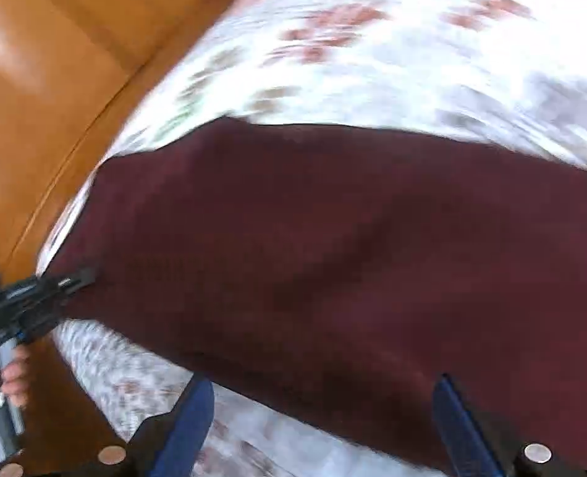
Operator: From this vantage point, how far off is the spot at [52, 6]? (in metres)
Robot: 1.226 metres from the camera.
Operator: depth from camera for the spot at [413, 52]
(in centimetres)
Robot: The depth is 29.4 centimetres.
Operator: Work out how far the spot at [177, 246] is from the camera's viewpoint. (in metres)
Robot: It's roughly 0.307 metres from the lens.
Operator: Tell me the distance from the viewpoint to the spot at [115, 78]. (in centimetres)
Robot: Maybe 155.0 centimetres.
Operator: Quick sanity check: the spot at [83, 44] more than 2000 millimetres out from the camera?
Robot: Nope
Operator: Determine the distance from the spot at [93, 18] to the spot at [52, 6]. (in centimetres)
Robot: 22.8 centimetres or so.
